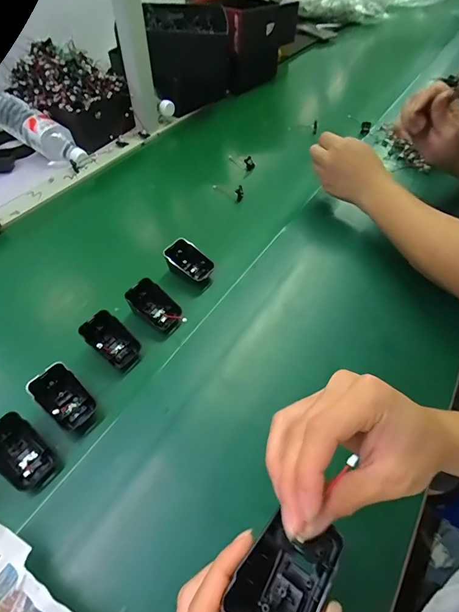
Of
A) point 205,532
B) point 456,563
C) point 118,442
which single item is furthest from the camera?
point 456,563

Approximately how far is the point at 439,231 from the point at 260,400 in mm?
290

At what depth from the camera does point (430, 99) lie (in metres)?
0.504

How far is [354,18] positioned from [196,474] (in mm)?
1543

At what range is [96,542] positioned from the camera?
0.319m

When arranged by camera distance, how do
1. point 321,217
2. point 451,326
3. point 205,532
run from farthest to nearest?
point 321,217 > point 451,326 > point 205,532

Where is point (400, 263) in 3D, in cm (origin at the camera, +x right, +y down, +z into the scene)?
(26.0, -6.4, 55.1)

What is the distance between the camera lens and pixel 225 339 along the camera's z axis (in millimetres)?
460

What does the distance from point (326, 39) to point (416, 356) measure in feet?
4.145

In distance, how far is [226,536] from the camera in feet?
1.102

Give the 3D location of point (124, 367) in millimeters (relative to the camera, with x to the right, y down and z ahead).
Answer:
(-125, 74, 431)

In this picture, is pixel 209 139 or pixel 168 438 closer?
pixel 168 438

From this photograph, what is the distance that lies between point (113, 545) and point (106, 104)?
2.440ft

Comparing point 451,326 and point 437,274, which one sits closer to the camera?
point 437,274

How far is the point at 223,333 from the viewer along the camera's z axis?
46.5 cm

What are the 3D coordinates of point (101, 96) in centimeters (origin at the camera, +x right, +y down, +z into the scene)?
(-25.5, -41.9, 71.8)

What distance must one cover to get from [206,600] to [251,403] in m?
0.222

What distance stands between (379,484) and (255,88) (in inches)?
42.28

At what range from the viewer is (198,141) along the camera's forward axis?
881 mm

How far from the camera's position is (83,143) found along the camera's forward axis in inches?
28.46

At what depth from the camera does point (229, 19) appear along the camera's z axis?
2.714 ft

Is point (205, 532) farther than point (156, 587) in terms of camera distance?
Yes

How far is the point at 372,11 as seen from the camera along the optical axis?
127.4 centimetres
